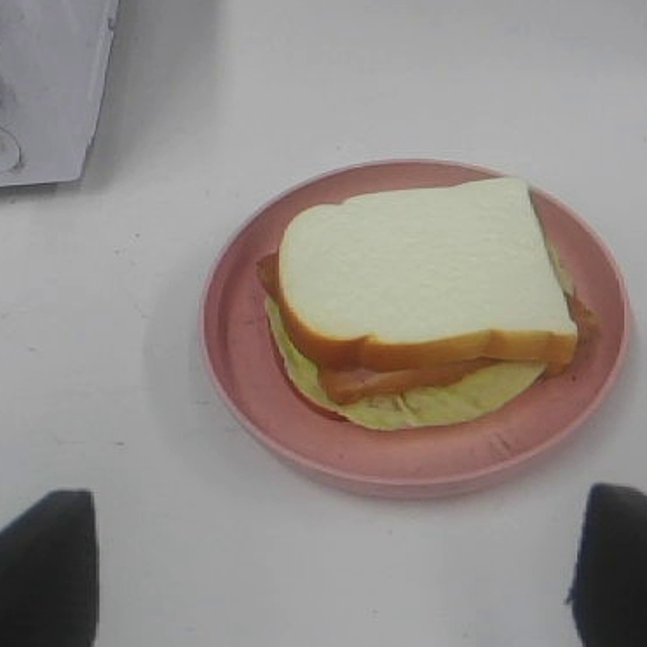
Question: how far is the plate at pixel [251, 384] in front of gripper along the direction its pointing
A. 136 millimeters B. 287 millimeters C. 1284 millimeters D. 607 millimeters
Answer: B

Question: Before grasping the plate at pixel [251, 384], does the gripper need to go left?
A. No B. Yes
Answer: B

